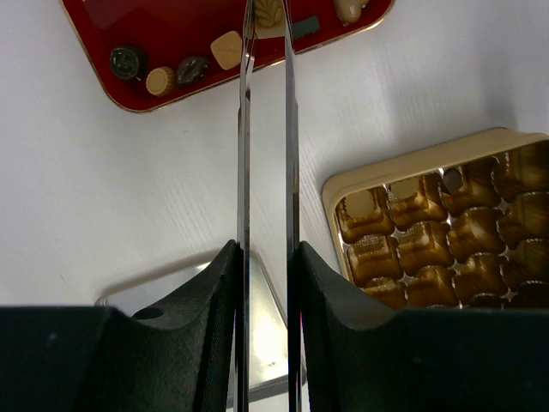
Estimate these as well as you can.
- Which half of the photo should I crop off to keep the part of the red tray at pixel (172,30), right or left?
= right
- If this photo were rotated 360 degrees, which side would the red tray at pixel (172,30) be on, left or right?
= left
